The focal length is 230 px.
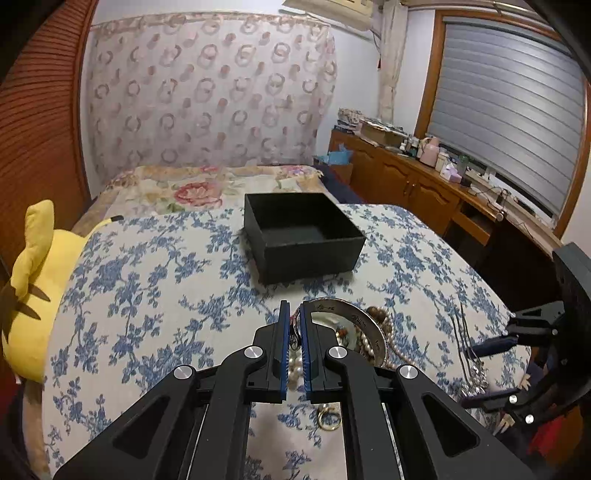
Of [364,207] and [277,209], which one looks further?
[364,207]

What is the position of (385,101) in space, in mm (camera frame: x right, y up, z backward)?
(867, 1445, -1721)

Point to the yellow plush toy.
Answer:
(33,280)

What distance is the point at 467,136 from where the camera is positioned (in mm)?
1244

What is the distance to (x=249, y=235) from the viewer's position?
30.0 centimetres

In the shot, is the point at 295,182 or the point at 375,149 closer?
the point at 295,182

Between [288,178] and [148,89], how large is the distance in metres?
1.476

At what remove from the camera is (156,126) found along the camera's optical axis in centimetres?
145.4

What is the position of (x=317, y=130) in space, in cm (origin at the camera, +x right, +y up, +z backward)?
(23.2, 124.1, -209.4)

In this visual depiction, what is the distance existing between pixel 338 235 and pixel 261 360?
0.883 feet

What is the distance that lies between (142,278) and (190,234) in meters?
0.105

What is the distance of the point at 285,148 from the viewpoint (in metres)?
2.064

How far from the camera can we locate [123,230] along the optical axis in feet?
0.965

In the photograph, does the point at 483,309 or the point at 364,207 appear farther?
the point at 364,207

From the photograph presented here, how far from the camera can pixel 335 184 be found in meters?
1.334

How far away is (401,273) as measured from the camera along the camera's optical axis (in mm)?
319

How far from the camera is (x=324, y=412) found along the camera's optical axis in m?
0.154

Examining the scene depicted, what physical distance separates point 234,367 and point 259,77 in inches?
85.36
